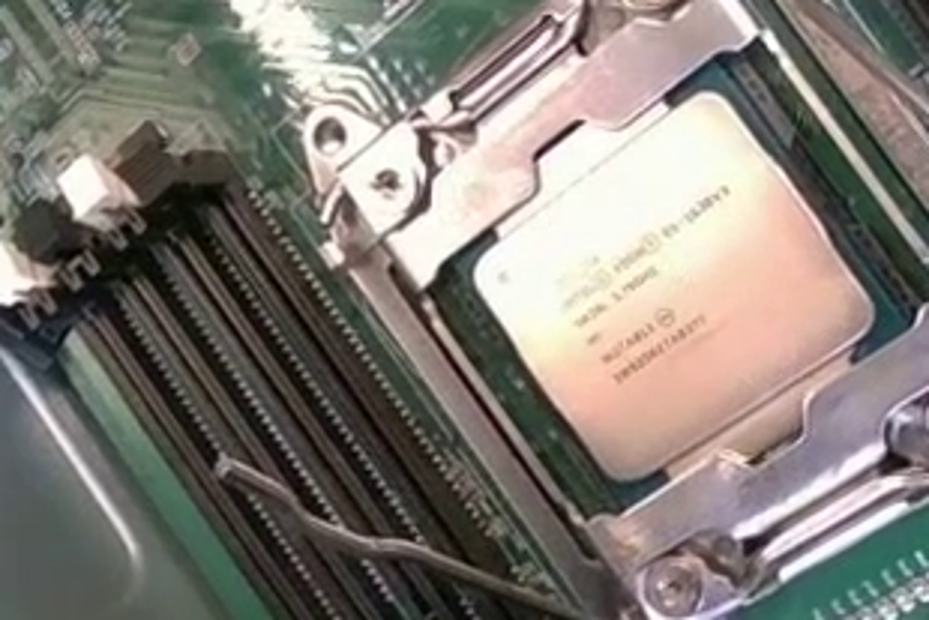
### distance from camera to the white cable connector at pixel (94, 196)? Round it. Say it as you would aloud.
seventeen centimetres

